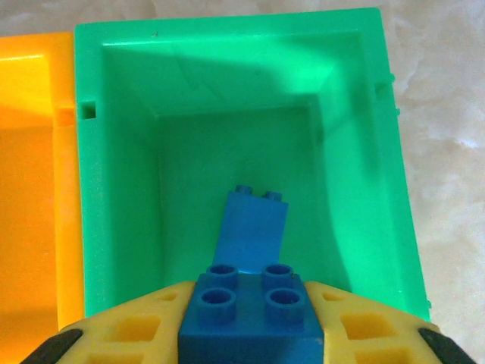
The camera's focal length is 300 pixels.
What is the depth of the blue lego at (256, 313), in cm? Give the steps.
Real span ≈ 3.1 cm
Endpoints: (185, 313), (314, 313)
Span in the image = 314 − 185 = 129 px
Depth = focal length × real span / span in the image = 300 × 3.1 / 129 = 7.2 cm
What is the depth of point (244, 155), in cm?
18.6
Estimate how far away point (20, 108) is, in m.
0.15
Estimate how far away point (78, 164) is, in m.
0.11
